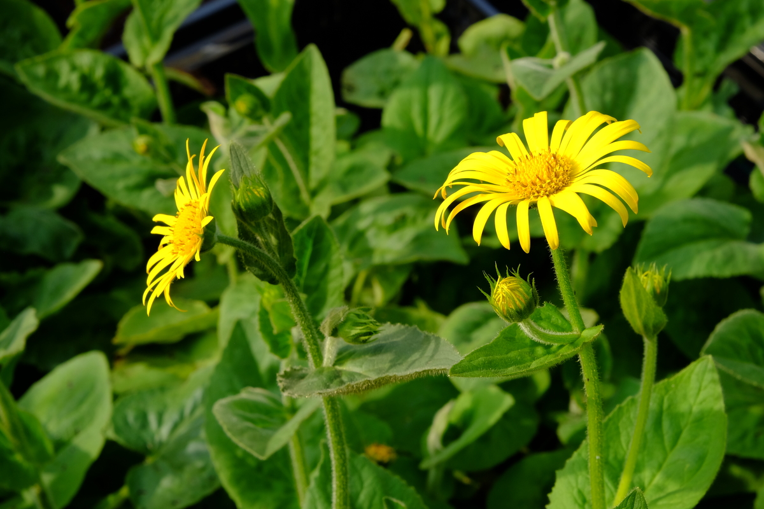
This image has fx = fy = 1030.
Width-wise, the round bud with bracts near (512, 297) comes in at 0.6 inches.
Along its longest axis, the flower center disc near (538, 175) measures 0.7 inches.
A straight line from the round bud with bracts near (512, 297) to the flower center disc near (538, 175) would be 1.4 inches long.
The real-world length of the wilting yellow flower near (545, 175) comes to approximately 2.1 inches.
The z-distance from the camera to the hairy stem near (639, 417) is 10.4 inches.
